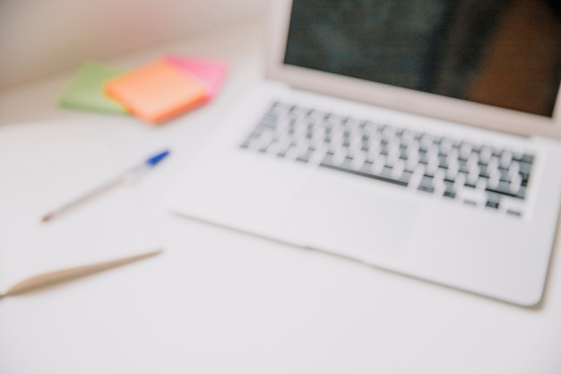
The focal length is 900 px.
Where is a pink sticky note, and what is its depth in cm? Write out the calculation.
Pixel: (202, 71)
Endpoints: (168, 56), (223, 80)
Size in the image = √((223 − 168)² + (80 − 56)²) = 60 px
Physical size ≈ 6.3 cm
Distance from the camera = focal length × physical size ÷ size in the image = 900 × 6.3 ÷ 60 = 94.5 cm
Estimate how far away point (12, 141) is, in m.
0.836
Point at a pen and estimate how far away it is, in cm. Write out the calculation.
Pixel: (107, 185)
Endpoints: (41, 220), (168, 152)
Size in the image = √((168 − 41)² + (220 − 152)²) = 144 px
Physical size ≈ 13.1 cm
Distance from the camera = focal length × physical size ÷ size in the image = 900 × 13.1 ÷ 144 = 81.9 cm
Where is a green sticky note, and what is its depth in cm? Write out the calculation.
Pixel: (91, 90)
Endpoints: (58, 98), (125, 72)
Size in the image = √((125 − 58)² + (98 − 72)²) = 72 px
Physical size ≈ 7.3 cm
Distance from the camera = focal length × physical size ÷ size in the image = 900 × 7.3 ÷ 72 = 91.2 cm
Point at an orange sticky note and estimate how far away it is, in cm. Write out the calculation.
Pixel: (156, 91)
Endpoints: (105, 89), (205, 94)
Size in the image = √((205 − 105)² + (94 − 89)²) = 100 px
Physical size ≈ 10.0 cm
Distance from the camera = focal length × physical size ÷ size in the image = 900 × 10.0 ÷ 100 = 90.0 cm
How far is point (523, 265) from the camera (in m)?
0.725
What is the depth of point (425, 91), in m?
0.848
